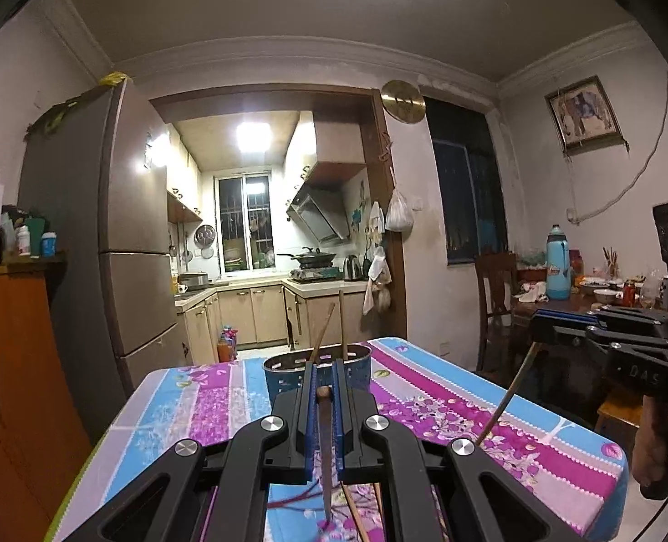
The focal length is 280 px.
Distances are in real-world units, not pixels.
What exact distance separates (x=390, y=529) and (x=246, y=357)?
309.8cm

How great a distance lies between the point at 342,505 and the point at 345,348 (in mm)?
220

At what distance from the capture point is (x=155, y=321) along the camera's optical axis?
96.3 cm

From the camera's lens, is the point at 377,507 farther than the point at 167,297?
No

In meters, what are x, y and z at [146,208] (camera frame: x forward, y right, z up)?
(0.970, -0.779, 0.281)

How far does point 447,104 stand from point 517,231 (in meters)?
1.231

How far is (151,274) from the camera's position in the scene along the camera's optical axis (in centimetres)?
98.8

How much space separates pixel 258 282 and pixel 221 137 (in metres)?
1.671

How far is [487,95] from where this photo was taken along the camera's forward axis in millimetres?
1940

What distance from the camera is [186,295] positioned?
241.4cm

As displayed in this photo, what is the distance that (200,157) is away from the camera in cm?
282.3

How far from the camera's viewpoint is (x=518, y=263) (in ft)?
6.117

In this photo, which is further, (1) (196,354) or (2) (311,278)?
(2) (311,278)

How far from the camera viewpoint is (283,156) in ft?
10.823

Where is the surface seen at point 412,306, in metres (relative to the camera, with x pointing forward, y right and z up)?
(1.695, 0.489, -0.217)

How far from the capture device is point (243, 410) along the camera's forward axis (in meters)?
0.468

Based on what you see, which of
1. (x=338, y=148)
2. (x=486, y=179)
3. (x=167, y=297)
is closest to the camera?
(x=167, y=297)
